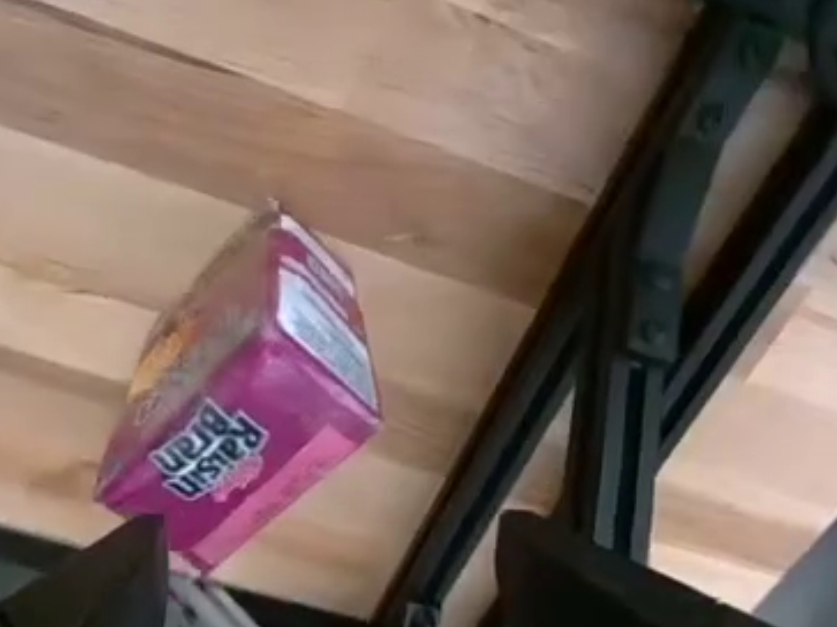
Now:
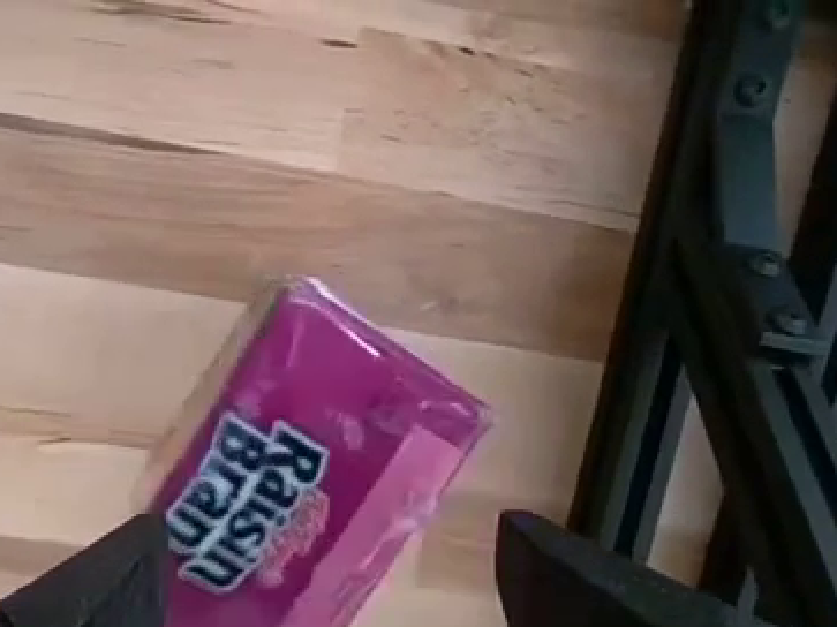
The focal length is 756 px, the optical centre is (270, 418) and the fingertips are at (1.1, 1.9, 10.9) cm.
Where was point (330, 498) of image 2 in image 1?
[264, 460]
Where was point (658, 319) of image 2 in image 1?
[579, 295]
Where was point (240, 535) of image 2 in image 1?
[204, 470]
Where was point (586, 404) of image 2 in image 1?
[514, 338]
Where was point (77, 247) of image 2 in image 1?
[113, 138]
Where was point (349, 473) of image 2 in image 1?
[279, 447]
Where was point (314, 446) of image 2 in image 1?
[259, 428]
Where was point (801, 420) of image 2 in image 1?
[634, 408]
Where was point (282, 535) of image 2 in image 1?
[230, 476]
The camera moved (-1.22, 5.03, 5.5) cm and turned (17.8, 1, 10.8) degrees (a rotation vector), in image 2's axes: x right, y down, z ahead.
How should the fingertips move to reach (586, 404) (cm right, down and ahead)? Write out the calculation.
In image 1: (514, 338)
Lens distortion: small
Corrected for the turn = (514, 338) rotated by (-17.8, -1, -10.8) degrees = (504, 530)
Disparity in y = 530 - 404 = 126 px
Pixels from centre = 530 - 418 = 112 px
Depth = (focal length × move down - pixels from centre × move ahead) / disparity = (756 × 5.03 - 112 × 5.5) / 126 = (3802.68 - 616) / 126 = 3186.68 / 126 = 25.3 cm
Right of the camera = (x - centre x) × depth / focal length = (586 - 270) × 25.3 / 756 = 10.6 cm
Down from the camera = (y - centre y) × depth / focal length = (404 - 418) × 25.3 / 756 = -0.5 cm
From the fingertips = (right, down, depth) - fingertips = (10.6, -0.5, 25.3) - (1.1, 1.9, 10.9) = (9.5, -2.4, 14.4) cm
If I closed now, would that point be between the fingertips? no
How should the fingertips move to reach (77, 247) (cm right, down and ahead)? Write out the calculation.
In image 1: (113, 138)
Lens distortion: small
Corrected for the turn = (113, 138) rotated by (-17.8, -1, -10.8) degrees = (83, 416)
Disparity in y = 416 - 247 = 169 px
Pixels from centre = 416 - 418 = -2 px
Depth = (focal length × move down - pixels from centre × move ahead) / disparity = (756 × 5.03 - (-2) × 5.5) / 169 = (3802.68 - (-11)) / 169 = 3813.68 / 169 = 22.6 cm
Right of the camera = (x - centre x) × depth / focal length = (77 - 270) × 22.6 / 756 = -5.8 cm
Down from the camera = (y - centre y) × depth / focal length = (247 - 418) × 22.6 / 756 = -5.1 cm
From the fingertips = (right, down, depth) - fingertips = (-5.8, -5.1, 22.6) - (1.1, 1.9, 10.9) = (-6.9, -7.0, 11.7) cm
If I closed now, would that point be between the fingertips? no
